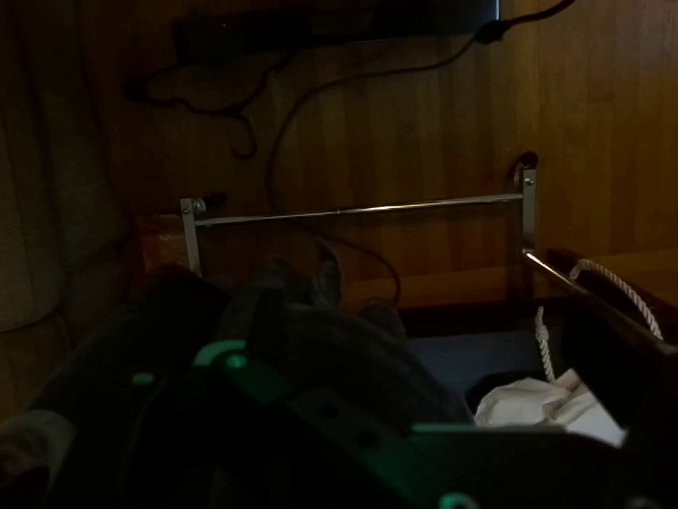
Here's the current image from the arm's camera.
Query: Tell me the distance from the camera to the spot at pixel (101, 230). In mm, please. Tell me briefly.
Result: Roughly 1032 mm.
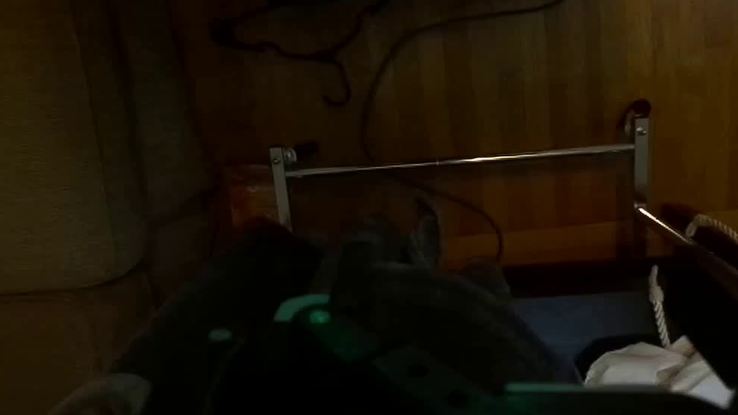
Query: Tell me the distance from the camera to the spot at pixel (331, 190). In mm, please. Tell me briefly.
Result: Roughly 1172 mm.
